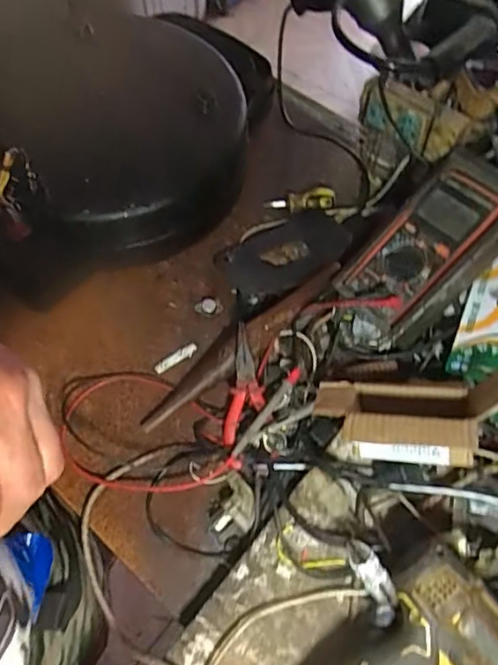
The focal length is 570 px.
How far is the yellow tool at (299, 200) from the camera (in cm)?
71.7
